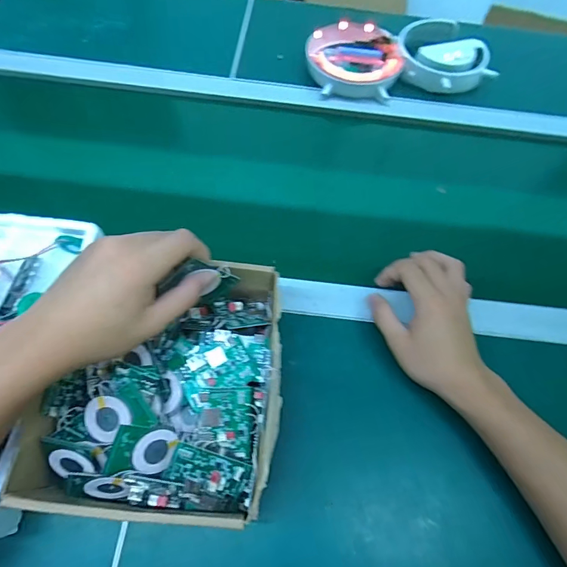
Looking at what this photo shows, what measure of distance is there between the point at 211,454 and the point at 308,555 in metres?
0.14

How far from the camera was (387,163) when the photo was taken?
0.76 metres

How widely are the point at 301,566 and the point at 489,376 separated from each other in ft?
0.78

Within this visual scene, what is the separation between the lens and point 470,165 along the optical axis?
0.74 metres

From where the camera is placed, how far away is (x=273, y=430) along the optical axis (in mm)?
297

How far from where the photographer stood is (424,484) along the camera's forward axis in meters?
0.35

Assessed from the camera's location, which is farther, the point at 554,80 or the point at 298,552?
the point at 554,80

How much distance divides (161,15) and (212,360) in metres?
0.67

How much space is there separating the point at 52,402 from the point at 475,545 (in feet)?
1.25

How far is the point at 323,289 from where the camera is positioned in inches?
16.72

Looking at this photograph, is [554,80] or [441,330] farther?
[554,80]

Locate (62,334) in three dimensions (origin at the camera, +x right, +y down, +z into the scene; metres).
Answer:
(-0.150, 0.035, 0.257)

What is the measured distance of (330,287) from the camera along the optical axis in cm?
42.8

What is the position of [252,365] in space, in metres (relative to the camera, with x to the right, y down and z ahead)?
(-0.028, 0.073, 0.335)

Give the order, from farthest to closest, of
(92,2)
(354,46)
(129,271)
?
(92,2), (354,46), (129,271)

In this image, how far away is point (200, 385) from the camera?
1.038ft

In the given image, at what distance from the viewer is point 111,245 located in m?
0.26

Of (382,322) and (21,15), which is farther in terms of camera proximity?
(21,15)

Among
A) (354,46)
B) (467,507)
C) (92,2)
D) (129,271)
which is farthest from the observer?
(92,2)

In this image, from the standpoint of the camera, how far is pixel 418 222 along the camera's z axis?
81.3cm

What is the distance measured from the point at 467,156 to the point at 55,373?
754mm

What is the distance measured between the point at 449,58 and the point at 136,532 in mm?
754

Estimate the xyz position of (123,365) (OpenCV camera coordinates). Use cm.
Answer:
(-13.4, 6.8, 31.6)
